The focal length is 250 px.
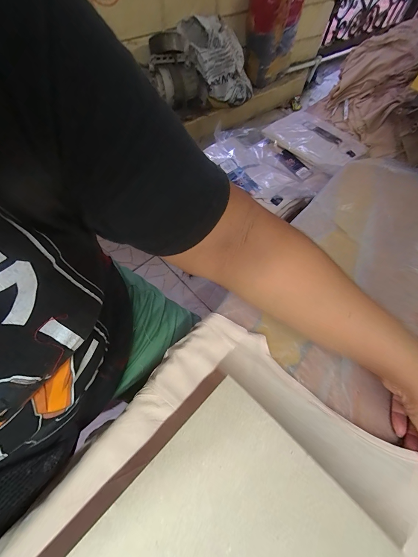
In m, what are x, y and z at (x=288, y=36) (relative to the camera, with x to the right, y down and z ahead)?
(0.394, -1.197, 1.244)

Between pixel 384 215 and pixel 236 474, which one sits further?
pixel 384 215

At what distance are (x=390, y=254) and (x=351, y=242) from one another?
2.24 inches

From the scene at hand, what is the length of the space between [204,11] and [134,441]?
1.572 meters

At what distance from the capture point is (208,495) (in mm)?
181

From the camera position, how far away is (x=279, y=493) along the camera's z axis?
18.4cm

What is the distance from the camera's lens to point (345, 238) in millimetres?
388

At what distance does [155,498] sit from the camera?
178 mm

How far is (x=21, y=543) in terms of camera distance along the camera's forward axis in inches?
7.95

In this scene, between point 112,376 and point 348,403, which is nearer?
point 348,403

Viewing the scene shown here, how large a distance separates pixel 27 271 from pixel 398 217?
1.670 ft

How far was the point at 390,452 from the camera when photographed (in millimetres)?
242

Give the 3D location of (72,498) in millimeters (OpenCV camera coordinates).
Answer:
(-117, 189, 216)

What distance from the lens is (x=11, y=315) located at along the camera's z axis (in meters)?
0.152

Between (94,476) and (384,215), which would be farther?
(384,215)

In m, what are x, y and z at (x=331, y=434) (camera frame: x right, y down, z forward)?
(0.121, 0.154, 0.248)

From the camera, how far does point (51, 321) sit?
17.1 centimetres

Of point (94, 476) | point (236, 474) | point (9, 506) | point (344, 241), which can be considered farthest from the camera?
point (344, 241)

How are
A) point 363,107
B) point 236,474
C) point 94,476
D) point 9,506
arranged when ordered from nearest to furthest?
point 236,474 < point 94,476 < point 9,506 < point 363,107

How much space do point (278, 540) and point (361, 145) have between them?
88.4 cm

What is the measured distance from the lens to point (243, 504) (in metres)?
0.180

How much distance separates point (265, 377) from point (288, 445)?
0.251 feet
